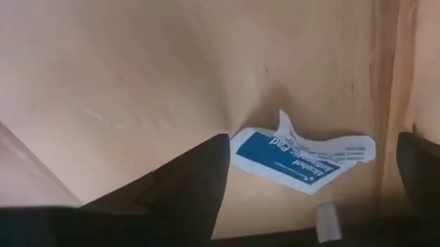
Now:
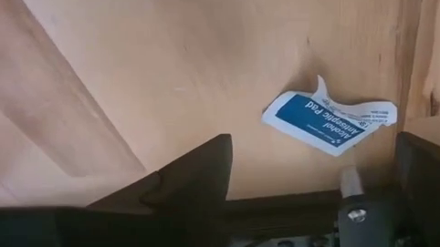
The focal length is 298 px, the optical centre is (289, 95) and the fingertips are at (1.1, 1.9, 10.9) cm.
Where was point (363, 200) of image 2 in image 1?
out of view
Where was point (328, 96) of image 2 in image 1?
[294, 133]
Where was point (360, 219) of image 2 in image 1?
out of view
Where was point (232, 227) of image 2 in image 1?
out of view
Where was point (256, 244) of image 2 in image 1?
out of view
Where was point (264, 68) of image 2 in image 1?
[217, 103]
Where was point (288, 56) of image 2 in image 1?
[245, 88]
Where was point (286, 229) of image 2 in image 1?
out of view
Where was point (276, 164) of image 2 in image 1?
[242, 203]
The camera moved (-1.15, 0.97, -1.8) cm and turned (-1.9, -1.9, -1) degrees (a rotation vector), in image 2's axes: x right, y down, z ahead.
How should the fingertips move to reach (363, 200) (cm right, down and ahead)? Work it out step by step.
In image 1: out of view, so can't triangulate
Estimated depth ≈ 14.8 cm
Right of the camera = (x − centre x) × depth ÷ focal length = (363 − 289) × 14.8 ÷ 298 = 3.7 cm
Down from the camera = (y − centre y) × depth ÷ focal length = (200 − 95) × 14.8 ÷ 298 = 5.2 cm
Offset = (right, down, depth) − fingertips = (3.7, 5.2, 14.8) − (1.1, 1.9, 10.9) = (2.6, 3.3, 3.9) cm
Is that point where the fingertips would close? no
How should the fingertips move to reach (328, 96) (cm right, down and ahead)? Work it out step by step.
In image 1: (294, 133)
Lens distortion: small
With the camera's turn undone = (294, 133) rotated by (1.9, 1.9, 1) degrees = (303, 123)
Disparity in y = 123 − 96 = 27 px
Pixels from centre = 123 − 95 = 28 px
Depth = (focal length × move down − pixels from centre × move ahead) ÷ disparity = (298 × 0.97 − 28 × (-1.8)) ÷ 27 = (289.06 − (-50.4)) ÷ 27 = 339.46 ÷ 27 = 12.6 cm
Right of the camera = (x − centre x) × depth ÷ focal length = (328 − 289) × 12.6 ÷ 298 = 1.6 cm
Down from the camera = (y − centre y) × depth ÷ focal length = (96 − 95) × 12.6 ÷ 298 = 0.0 cm
Offset = (right, down, depth) − fingertips = (1.6, 0.0, 12.6) − (1.1, 1.9, 10.9) = (0.5, -1.9, 1.7) cm
Is that point where the fingertips would close? no
